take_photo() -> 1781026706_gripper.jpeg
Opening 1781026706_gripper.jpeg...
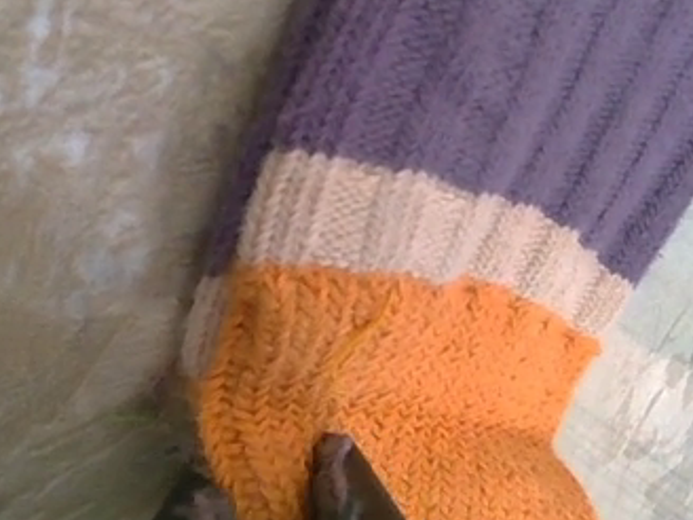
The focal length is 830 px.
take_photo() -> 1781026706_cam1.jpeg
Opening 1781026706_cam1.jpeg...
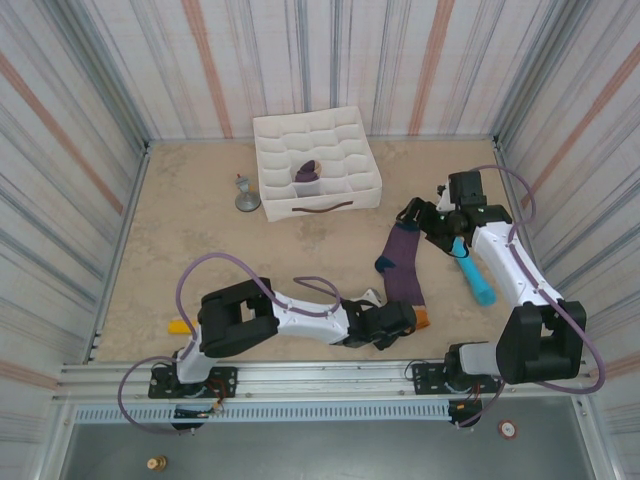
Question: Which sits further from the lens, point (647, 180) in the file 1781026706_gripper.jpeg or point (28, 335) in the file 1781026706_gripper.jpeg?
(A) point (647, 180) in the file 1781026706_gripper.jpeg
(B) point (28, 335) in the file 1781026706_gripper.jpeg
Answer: (A)

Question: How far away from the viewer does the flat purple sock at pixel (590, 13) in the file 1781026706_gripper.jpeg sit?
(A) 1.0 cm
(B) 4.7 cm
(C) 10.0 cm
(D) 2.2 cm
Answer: (C)

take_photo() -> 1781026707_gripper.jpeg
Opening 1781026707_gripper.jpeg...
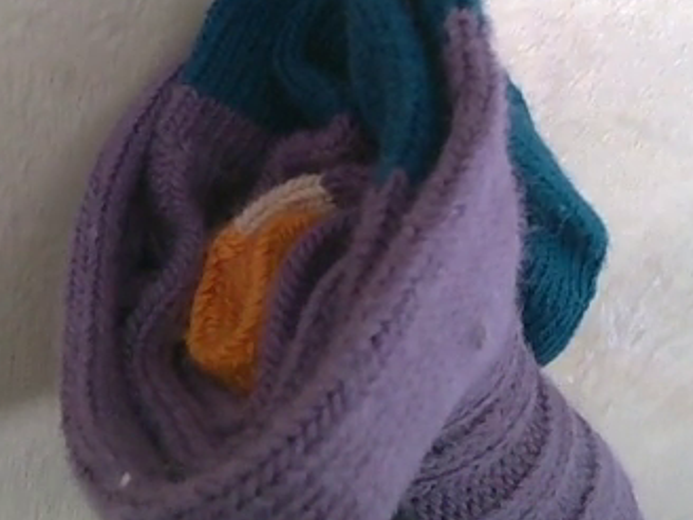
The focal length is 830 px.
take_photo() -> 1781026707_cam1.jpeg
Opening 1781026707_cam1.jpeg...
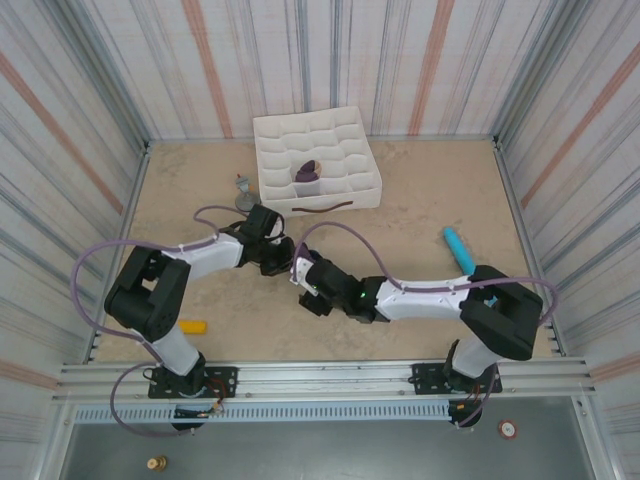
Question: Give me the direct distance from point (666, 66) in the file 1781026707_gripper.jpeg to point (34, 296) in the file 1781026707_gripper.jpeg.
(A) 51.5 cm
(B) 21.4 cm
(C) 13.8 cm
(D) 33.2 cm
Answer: (C)

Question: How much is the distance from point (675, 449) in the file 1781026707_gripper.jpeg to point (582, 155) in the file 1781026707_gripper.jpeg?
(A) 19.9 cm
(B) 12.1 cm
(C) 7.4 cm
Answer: (B)

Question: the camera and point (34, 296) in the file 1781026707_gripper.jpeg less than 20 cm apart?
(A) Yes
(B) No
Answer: (A)

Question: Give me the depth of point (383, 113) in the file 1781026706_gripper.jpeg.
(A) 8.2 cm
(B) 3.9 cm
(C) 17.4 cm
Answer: (A)

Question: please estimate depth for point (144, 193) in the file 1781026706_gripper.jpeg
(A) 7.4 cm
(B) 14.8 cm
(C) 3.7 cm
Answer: (A)

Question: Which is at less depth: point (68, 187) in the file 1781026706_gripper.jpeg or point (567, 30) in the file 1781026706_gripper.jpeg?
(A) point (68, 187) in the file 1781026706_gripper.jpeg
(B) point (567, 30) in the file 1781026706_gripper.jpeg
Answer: (A)

